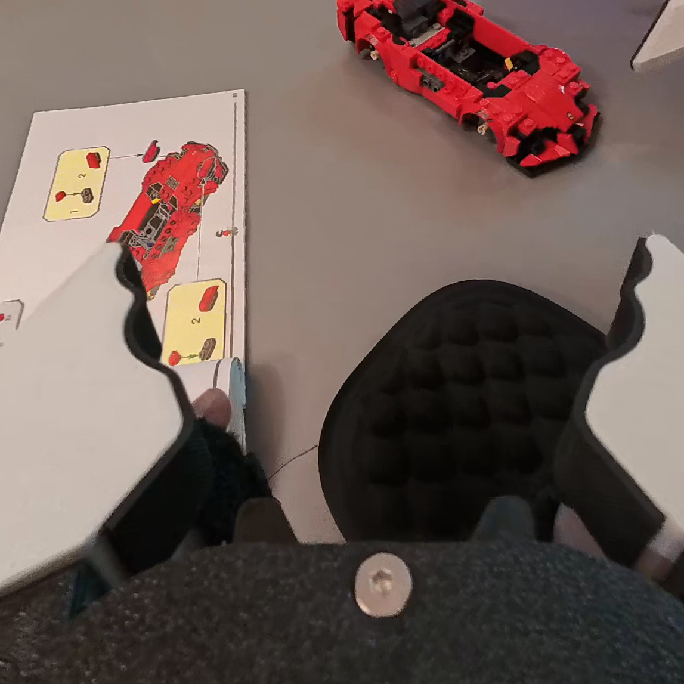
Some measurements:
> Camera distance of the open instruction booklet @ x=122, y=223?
Approximately 25.5 cm.
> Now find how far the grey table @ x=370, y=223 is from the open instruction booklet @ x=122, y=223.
Approximately 13.0 cm.
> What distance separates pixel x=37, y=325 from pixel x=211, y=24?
Approximately 30.5 cm.
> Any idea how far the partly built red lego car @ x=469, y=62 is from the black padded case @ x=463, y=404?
Approximately 21.2 cm.
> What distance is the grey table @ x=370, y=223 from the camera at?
Approximately 24.1 cm.
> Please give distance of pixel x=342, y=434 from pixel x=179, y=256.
Approximately 12.5 cm.
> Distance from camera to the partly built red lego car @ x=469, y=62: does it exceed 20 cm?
Yes.
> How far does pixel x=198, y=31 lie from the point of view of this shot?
Approximately 30.6 cm.
